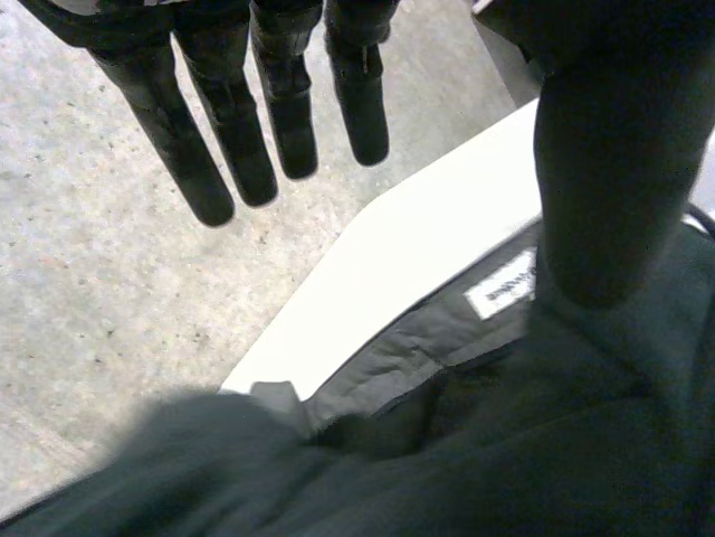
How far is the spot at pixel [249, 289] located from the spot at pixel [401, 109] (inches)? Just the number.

23.4

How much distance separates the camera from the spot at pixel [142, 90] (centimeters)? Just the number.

10.4

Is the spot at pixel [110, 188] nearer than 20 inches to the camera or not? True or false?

False.

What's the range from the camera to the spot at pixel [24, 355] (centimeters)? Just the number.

52.9

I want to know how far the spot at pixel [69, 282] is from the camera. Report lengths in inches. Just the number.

22.7

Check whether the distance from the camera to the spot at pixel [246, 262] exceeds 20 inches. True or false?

True.

